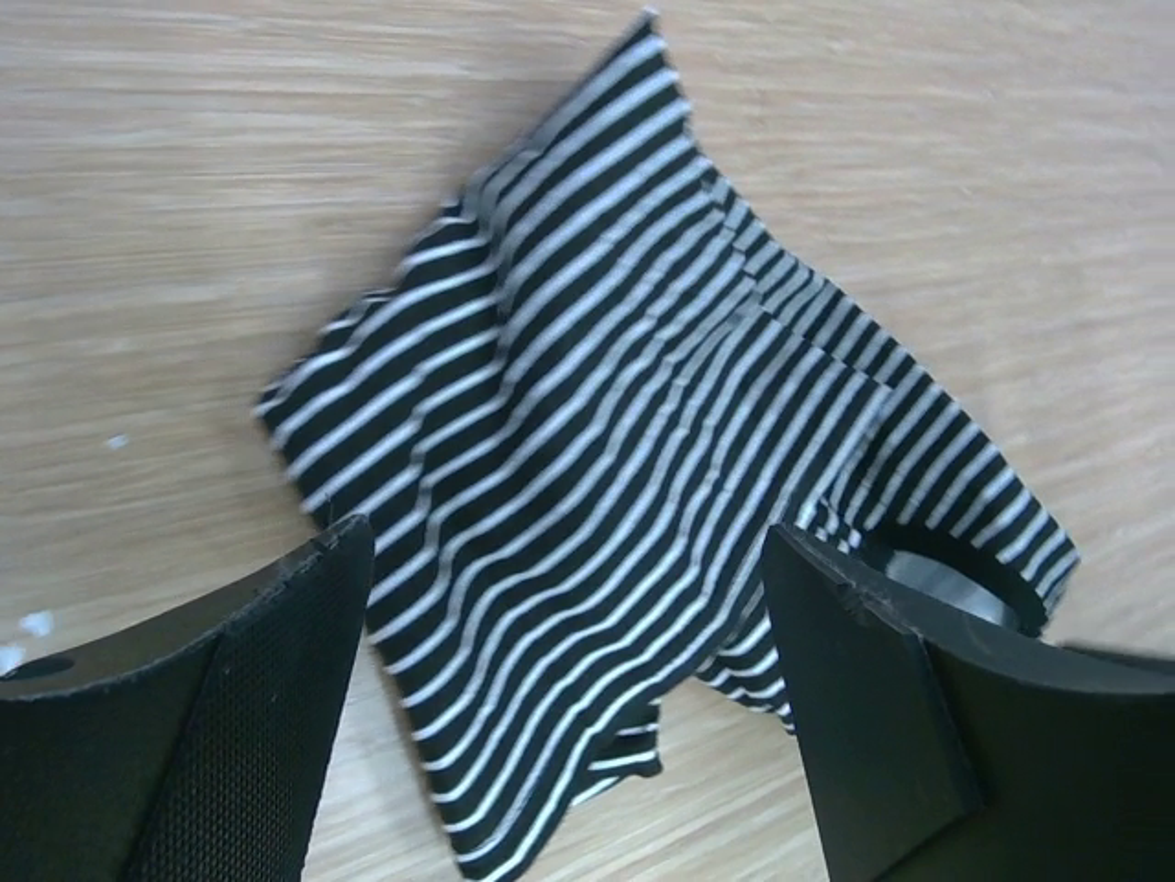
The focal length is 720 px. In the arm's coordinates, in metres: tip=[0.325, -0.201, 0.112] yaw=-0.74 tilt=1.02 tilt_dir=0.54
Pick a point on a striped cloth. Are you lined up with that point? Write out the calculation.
Striped cloth: at (597, 384)
Spot straight below the gripper: (477, 525)
Error right in the picture ≈ 0.032 m
Error up in the picture ≈ 0.041 m
Picture right, in the arm's axes = (cos(yaw), sin(yaw)) = (cos(-0.74), sin(-0.74)) = (0.738, -0.674)
Picture up, in the arm's axes = (-sin(yaw), cos(yaw)) = (0.674, 0.738)
Move = error right × picture right + error up × picture up = 0.032 × (0.738, -0.674) + 0.041 × (0.674, 0.738) = (0.051, 0.009) m
New position = tip + move = (0.325, -0.201) + (0.051, 0.009) = (0.376, -0.192) m
Length of the move = √(0.051² + 0.009²) = 0.052 m
Lined up (within 0.02 m)? 0.052 ≥ 0.02, so no
